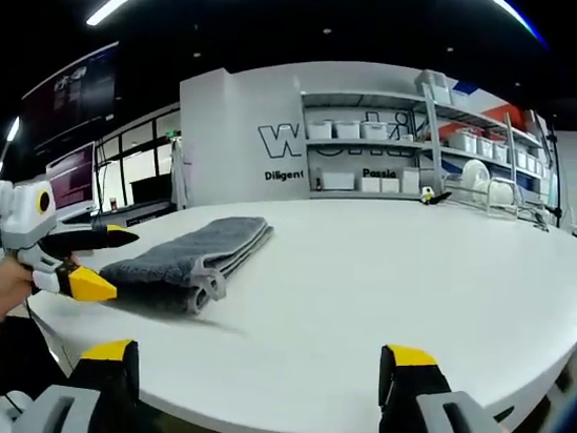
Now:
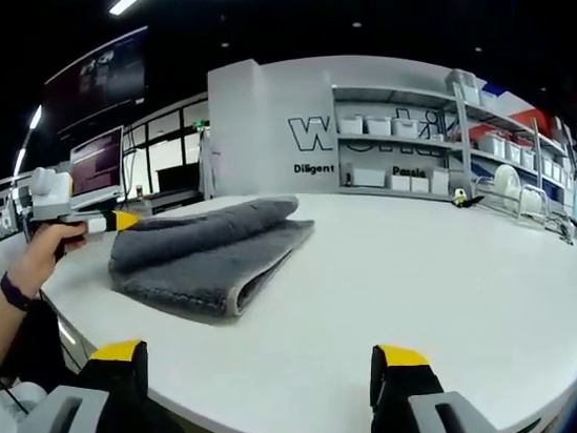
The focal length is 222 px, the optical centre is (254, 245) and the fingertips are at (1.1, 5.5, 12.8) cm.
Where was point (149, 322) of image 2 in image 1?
[131, 327]
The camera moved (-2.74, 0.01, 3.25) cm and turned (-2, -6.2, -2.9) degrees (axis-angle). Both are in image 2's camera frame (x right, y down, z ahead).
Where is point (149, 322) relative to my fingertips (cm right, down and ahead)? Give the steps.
In image 1: (131, 327)
Lens distortion: too large to triangulate
Depth ≈ 19.4 cm
Right of the camera ≈ -10.4 cm
Down from the camera ≈ 7.6 cm
Offset = (right, down, depth) − fingertips = (-10.4, 7.6, 19.4) − (1.1, 5.5, 12.8) = (-11.5, 2.1, 6.6) cm
Between the fingers? no
